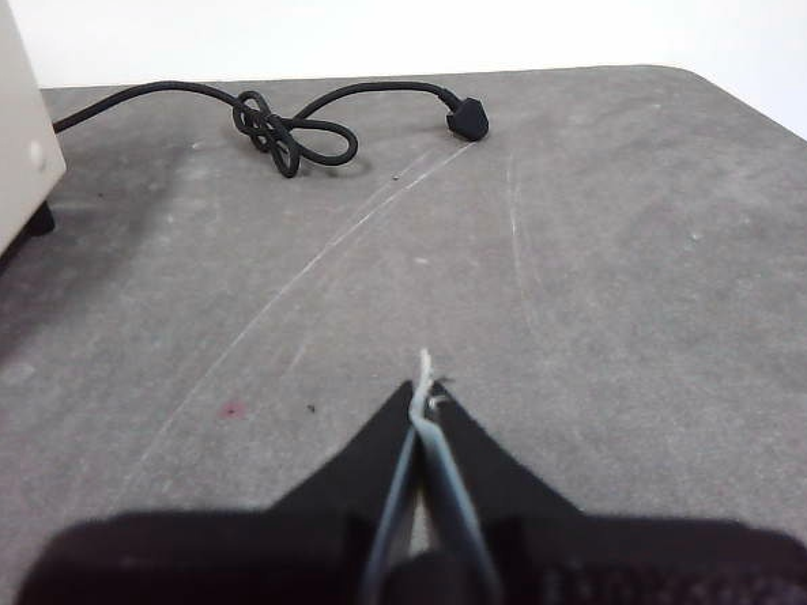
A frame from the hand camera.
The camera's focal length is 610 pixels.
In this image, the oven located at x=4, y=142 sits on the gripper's left.
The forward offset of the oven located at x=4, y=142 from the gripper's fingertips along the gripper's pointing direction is 0.239 metres.
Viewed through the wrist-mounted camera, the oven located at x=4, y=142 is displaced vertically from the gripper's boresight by 0.018 metres up.
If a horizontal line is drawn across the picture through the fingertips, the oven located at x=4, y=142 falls above it.
